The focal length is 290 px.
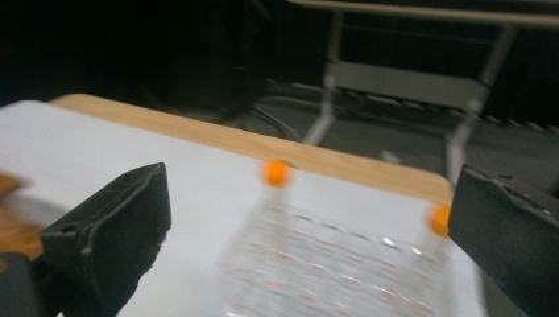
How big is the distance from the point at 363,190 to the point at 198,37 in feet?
4.53

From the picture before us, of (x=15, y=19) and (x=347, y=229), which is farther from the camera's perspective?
(x=15, y=19)

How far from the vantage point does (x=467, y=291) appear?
268mm

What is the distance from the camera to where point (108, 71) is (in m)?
1.50

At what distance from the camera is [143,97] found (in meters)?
1.61

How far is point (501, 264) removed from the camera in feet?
0.23

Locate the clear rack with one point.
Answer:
(330, 263)

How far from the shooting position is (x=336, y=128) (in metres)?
1.77

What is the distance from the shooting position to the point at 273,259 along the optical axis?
0.951 ft

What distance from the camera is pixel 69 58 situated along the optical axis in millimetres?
1304

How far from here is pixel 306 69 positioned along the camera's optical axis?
7.193ft

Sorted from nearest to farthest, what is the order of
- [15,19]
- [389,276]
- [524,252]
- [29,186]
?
[524,252] < [389,276] < [29,186] < [15,19]

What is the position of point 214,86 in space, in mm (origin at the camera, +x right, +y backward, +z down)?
(-367, -1636, -415)

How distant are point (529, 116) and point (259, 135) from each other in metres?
2.01

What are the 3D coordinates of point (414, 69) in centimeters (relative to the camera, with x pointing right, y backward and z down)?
(87.7, -183.3, -57.7)

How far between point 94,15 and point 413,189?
5.322 ft

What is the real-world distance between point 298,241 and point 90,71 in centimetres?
155.6

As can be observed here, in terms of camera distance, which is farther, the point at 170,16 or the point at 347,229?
the point at 170,16
